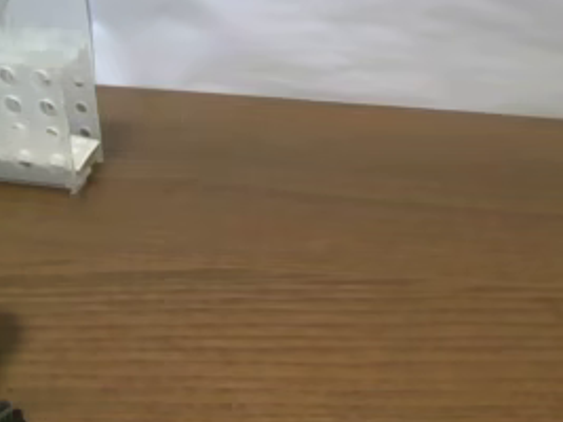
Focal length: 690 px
### Range to pixel (327, 404)? Round it.
About 13 in

### Give the 3D distance separating pixel (43, 399) and pixel (483, 277). Round it.
About 10 in

### Next: pixel (486, 102) or pixel (43, 399), which is closer to the camera?
Pixel (43, 399)

### How distant is pixel (327, 404) from pixel (486, 102)? Round it.
About 15 in

### How far into the scene is pixel (317, 188), counting from the camera? Round it.
About 20 in

### Which of pixel (353, 285) and pixel (60, 395) is at the greater distance from the camera?
Pixel (353, 285)

### At what distance from the camera does pixel (483, 277) appear? Round it.
About 16 in

